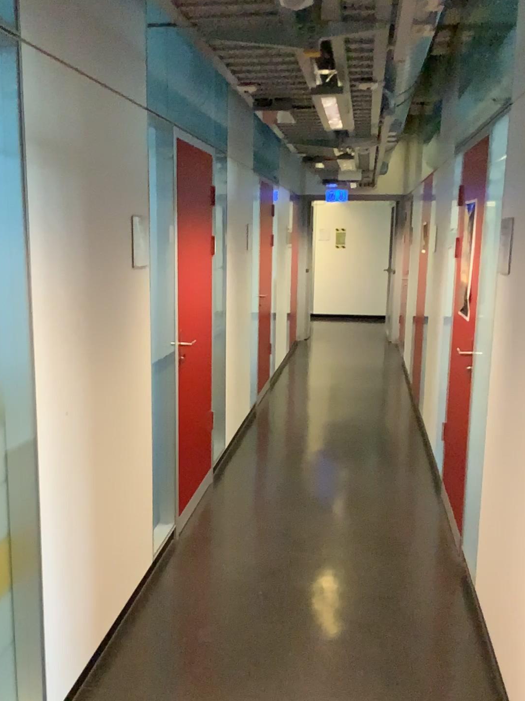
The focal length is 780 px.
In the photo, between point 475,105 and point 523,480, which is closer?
point 523,480

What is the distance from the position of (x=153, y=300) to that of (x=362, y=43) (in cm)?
158

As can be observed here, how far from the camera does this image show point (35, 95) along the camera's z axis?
7.35 feet

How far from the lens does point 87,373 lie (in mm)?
2734

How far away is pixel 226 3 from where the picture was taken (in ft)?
7.78

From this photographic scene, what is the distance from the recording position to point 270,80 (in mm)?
3492

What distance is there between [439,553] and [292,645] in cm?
124

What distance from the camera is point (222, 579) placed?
3706 mm

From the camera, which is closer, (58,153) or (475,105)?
(58,153)

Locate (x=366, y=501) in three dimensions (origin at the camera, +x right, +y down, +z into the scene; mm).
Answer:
(634, 932, 4764)

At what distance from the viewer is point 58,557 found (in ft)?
8.44

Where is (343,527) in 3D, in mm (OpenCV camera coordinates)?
(457, 997, 4351)

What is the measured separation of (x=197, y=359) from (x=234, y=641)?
6.68ft

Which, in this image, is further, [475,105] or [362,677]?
[475,105]

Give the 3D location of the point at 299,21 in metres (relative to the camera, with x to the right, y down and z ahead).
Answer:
(0.12, -1.06, 2.56)

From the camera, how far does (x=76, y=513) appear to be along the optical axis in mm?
2700

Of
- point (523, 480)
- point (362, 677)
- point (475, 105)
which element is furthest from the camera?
point (475, 105)

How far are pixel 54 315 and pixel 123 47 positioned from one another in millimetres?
1150

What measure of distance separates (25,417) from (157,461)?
178 cm

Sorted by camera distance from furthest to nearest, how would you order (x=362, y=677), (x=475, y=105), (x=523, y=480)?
(x=475, y=105)
(x=362, y=677)
(x=523, y=480)

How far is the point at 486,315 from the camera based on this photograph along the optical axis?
3.50 meters

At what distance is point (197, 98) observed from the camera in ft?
12.7

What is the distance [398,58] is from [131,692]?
252 cm
